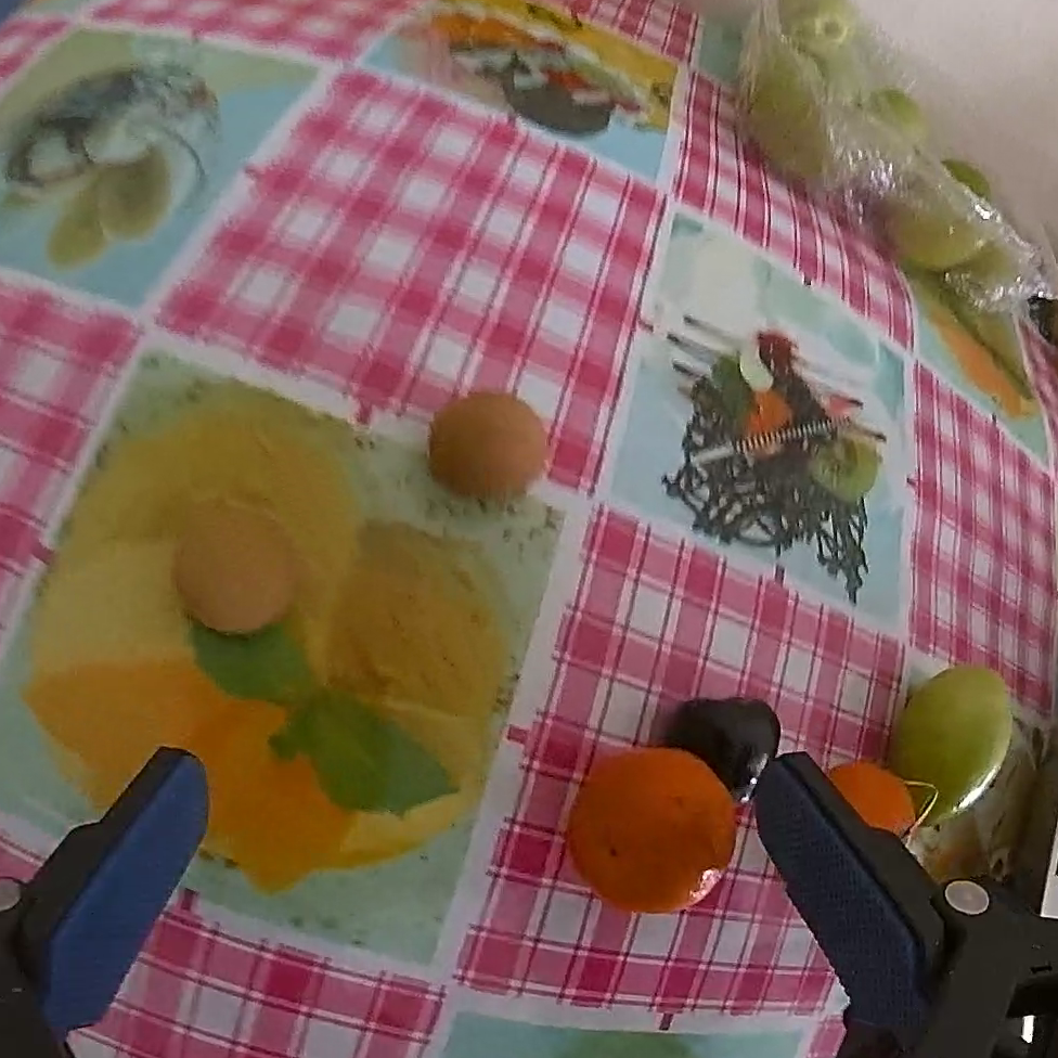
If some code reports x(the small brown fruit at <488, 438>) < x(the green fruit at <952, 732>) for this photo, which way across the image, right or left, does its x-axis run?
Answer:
right
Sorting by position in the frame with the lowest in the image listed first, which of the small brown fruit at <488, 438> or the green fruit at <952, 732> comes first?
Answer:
the green fruit
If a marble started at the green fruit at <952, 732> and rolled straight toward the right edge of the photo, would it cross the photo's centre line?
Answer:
no
